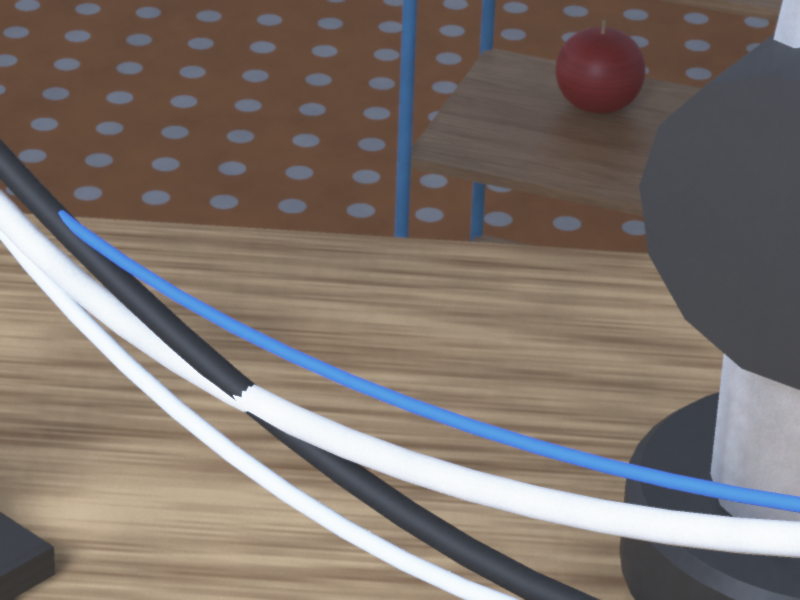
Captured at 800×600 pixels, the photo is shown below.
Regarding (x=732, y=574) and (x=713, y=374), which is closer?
(x=732, y=574)

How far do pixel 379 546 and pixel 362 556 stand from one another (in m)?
0.211

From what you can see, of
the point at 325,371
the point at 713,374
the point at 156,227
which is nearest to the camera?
the point at 325,371

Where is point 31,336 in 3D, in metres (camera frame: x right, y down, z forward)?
(-0.131, 0.013, 0.995)

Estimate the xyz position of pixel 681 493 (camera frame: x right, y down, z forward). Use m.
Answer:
(0.087, 0.060, 0.867)

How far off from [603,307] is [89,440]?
0.661 ft

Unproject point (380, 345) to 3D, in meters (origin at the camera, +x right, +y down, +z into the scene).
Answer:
(-0.007, 0.016, 0.997)

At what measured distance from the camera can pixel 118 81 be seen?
2.564 metres

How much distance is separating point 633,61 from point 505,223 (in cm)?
52.8

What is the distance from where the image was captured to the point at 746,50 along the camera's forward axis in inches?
104.61

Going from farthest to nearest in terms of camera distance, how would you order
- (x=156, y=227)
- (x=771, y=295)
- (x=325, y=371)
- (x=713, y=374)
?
(x=156, y=227)
(x=713, y=374)
(x=771, y=295)
(x=325, y=371)

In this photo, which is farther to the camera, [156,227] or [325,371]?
[156,227]

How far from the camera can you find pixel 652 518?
60.9 cm

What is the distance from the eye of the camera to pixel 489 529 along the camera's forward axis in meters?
0.906

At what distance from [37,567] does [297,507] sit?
7.63 inches

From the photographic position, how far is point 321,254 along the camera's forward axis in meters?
1.049

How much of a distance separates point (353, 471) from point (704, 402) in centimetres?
25.7

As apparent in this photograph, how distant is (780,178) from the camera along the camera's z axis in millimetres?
768

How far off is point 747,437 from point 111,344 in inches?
8.36

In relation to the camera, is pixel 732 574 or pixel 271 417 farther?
pixel 732 574

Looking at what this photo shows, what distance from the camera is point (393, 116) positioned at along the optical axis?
2523mm

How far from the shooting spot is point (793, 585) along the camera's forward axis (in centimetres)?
82.9

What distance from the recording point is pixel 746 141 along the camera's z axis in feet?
2.524
